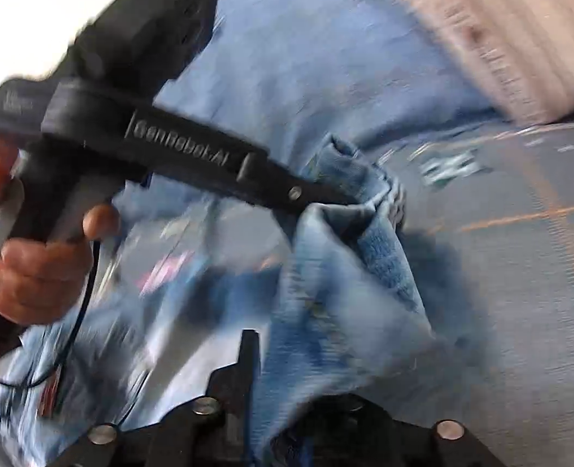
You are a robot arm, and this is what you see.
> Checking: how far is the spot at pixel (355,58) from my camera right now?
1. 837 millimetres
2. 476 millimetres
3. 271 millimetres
2. 476 millimetres
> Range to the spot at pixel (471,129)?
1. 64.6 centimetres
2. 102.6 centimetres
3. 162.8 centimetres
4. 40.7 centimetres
4. 40.7 centimetres
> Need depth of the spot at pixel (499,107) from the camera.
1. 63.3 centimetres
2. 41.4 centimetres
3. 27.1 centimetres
2. 41.4 centimetres
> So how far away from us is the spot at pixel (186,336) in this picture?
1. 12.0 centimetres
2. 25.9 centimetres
2. 25.9 centimetres
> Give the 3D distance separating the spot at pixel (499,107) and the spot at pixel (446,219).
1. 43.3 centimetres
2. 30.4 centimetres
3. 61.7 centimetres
2. 30.4 centimetres
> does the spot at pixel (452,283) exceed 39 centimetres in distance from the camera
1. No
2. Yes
1. No
